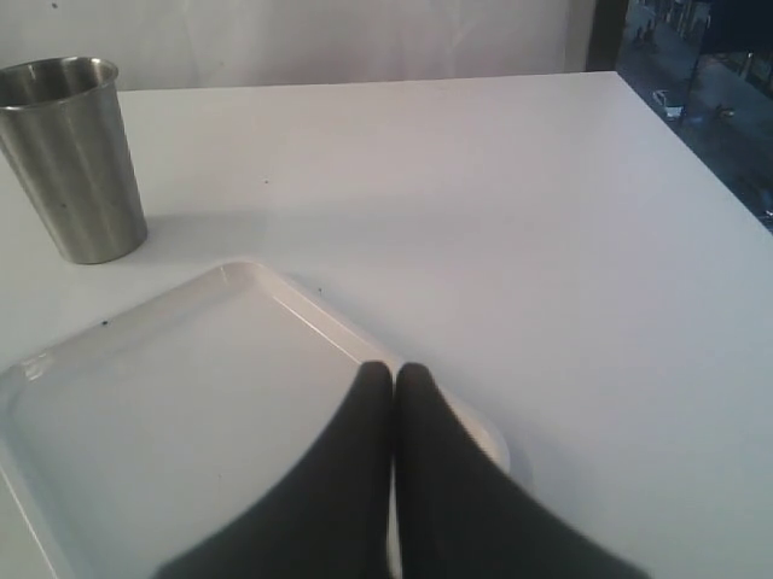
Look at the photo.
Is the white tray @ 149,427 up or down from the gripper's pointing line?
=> Down.
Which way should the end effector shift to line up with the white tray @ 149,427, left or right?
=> Left.
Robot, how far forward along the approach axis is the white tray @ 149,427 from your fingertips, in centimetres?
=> Roughly 16.2 cm.
